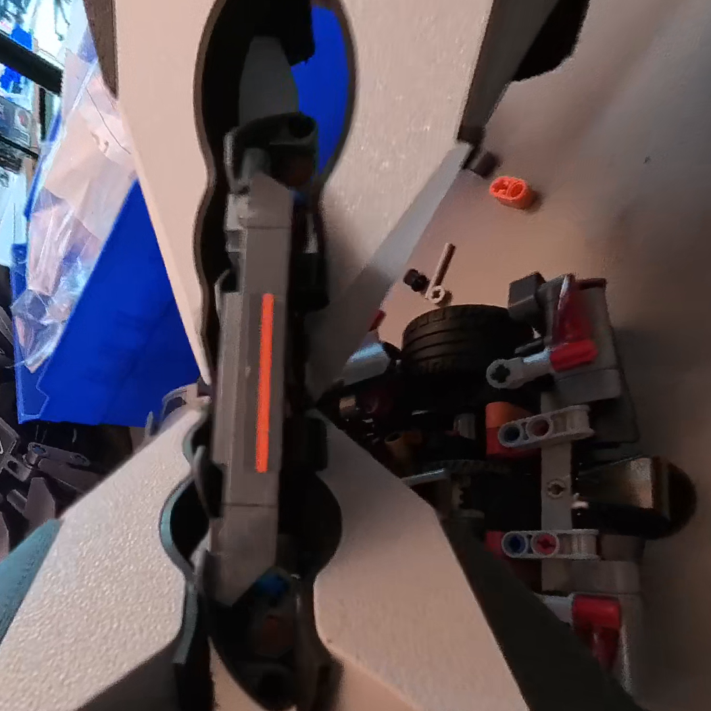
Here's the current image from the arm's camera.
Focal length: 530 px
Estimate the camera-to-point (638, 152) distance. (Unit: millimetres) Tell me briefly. Approximately 213mm.
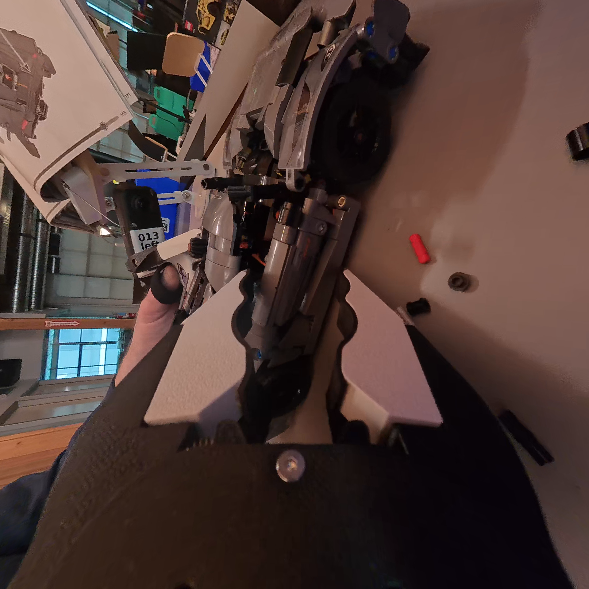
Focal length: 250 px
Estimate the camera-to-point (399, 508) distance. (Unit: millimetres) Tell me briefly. Approximately 44mm.
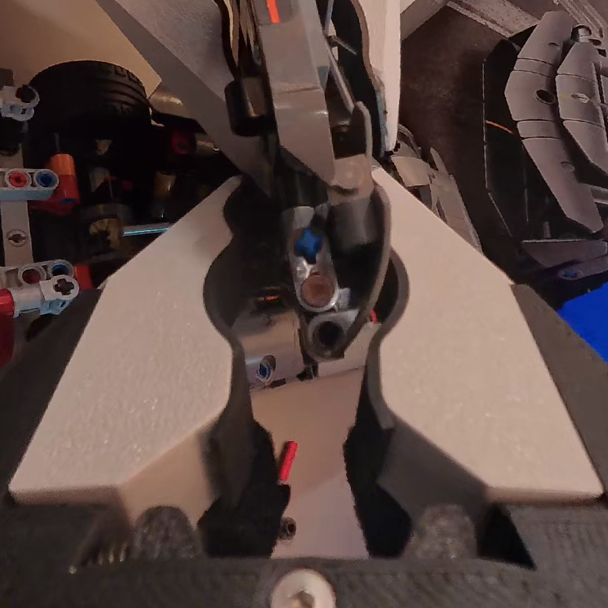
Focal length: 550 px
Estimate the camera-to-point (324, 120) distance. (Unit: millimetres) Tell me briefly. Approximately 85mm.
